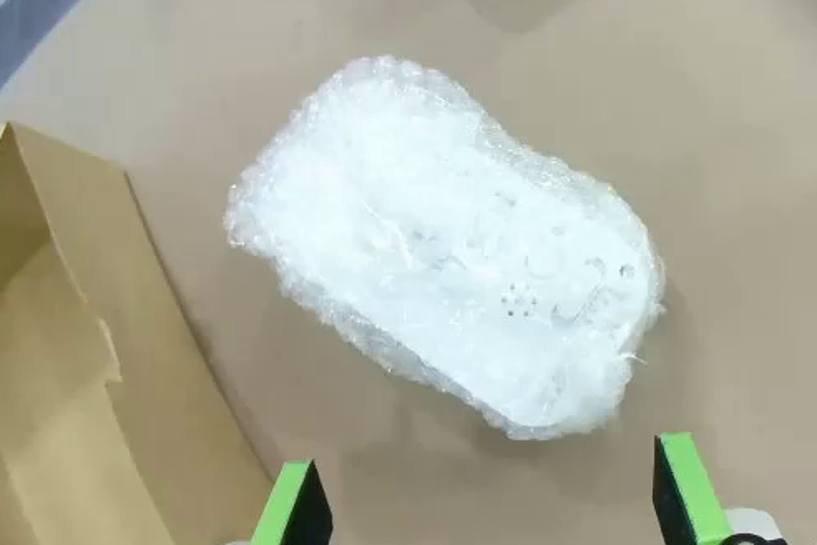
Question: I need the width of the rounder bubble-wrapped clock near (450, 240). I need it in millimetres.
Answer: 89 mm

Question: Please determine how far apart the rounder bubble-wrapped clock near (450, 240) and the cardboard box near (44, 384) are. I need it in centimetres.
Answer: 27.0 cm

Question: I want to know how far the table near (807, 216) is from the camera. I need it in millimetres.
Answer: 233 mm

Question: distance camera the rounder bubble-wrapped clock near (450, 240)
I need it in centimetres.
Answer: 19.2 cm

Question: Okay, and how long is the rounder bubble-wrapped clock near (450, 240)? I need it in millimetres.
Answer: 145 mm

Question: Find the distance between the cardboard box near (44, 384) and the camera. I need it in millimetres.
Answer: 284 mm

